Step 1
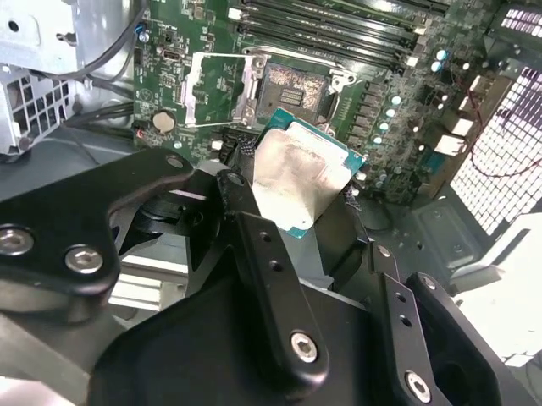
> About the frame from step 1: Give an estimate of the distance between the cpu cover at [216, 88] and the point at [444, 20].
19.9 cm
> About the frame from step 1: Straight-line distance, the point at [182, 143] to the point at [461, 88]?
26.4 cm
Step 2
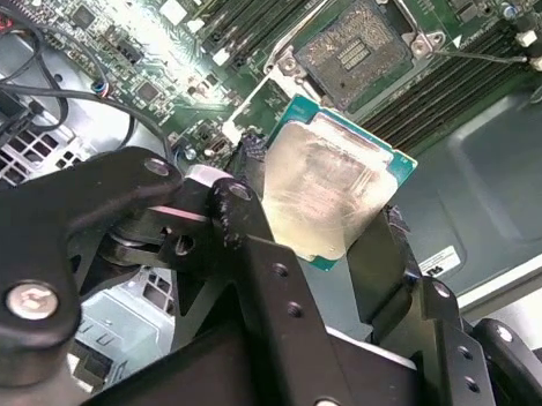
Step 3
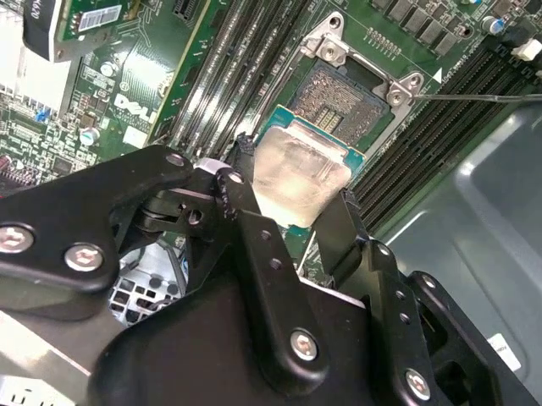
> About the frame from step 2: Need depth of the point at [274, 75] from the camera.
30.2 cm
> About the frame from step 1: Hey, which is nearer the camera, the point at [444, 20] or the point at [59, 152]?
The point at [444, 20]
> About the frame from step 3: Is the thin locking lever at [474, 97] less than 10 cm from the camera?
No
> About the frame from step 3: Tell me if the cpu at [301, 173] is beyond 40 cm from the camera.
No
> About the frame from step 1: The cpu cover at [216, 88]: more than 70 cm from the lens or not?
No
